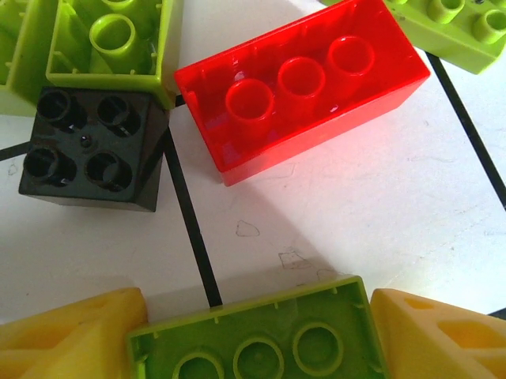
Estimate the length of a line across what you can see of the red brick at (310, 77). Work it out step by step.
Physical size ≈ 6.3 cm
Opposite edges: (199, 130), (403, 34)
Size in the image = √((403 − 199)² + (130 − 34)²) = 225 px
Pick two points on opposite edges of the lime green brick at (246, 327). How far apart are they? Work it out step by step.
Physical size ≈ 6.0 cm
Opposite edges: (145, 327), (374, 327)
Size in the image = 374 − 145 = 229 px
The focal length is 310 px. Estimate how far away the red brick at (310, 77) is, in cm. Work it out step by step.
Distance from the camera = focal length × physical size ÷ size in the image = 310 × 6.3 ÷ 225 = 8.7 cm
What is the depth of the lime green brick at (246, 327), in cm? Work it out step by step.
Distance from the camera = focal length × physical size ÷ size in the image = 310 × 6.0 ÷ 229 = 8.1 cm
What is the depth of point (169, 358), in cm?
8.4
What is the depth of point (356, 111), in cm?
8.6
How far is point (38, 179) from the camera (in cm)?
7.9
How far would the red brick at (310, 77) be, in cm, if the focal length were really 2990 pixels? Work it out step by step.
Distance from the camera = focal length × physical size ÷ size in the image = 2990 × 6.3 ÷ 225 = 83.7 cm
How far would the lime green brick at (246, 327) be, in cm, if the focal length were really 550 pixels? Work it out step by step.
Distance from the camera = focal length × physical size ÷ size in the image = 550 × 6.0 ÷ 229 = 14.4 cm
